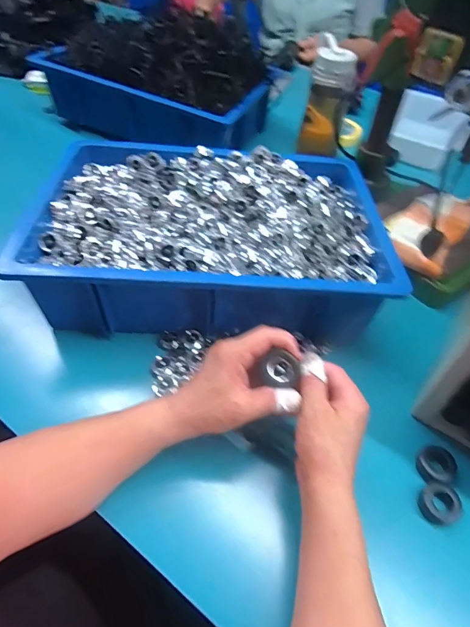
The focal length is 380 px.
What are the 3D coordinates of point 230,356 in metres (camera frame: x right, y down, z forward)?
(-0.004, 0.039, 0.337)

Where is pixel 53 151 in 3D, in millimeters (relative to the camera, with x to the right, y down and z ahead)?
(-484, -429, 1032)

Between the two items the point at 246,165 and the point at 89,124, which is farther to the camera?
the point at 89,124

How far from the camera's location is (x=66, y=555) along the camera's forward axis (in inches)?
18.03

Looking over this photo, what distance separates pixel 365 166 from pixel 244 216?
31.1 centimetres

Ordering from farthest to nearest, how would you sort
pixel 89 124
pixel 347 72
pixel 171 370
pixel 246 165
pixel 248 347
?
pixel 89 124
pixel 347 72
pixel 246 165
pixel 171 370
pixel 248 347

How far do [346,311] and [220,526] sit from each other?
10.96 inches

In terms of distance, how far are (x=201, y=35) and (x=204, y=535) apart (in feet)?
2.878

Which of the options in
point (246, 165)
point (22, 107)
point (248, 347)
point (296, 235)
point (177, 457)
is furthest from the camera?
point (22, 107)

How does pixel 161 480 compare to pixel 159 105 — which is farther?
pixel 159 105

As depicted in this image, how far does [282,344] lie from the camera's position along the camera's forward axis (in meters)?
0.352

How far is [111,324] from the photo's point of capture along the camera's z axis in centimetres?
47.9

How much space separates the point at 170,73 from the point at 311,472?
820mm

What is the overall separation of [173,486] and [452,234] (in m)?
0.546

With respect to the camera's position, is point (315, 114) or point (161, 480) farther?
point (315, 114)

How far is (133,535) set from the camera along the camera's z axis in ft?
1.109

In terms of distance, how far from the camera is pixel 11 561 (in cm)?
44.4

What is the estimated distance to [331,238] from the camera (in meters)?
0.494

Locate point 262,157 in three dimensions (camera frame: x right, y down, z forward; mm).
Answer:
(43, -235, 575)

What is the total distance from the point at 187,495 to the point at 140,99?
73.5 cm

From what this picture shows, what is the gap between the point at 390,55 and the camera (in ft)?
1.720

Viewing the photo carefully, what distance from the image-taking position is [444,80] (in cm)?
49.5

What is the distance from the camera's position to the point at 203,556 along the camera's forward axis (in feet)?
1.105
